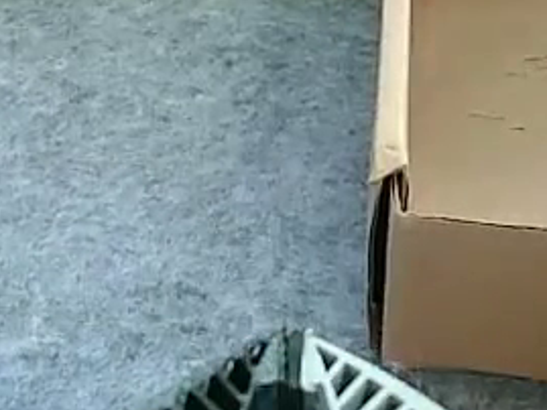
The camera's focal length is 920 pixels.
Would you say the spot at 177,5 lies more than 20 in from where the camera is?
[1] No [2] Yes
[1]

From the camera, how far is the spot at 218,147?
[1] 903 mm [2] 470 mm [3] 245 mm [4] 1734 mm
[3]

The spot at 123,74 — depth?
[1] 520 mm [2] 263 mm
[2]

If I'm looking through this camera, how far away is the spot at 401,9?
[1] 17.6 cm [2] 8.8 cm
[1]

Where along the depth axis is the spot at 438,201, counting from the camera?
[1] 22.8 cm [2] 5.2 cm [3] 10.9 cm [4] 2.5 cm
[1]

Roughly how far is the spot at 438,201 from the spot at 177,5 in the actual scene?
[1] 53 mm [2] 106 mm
[2]

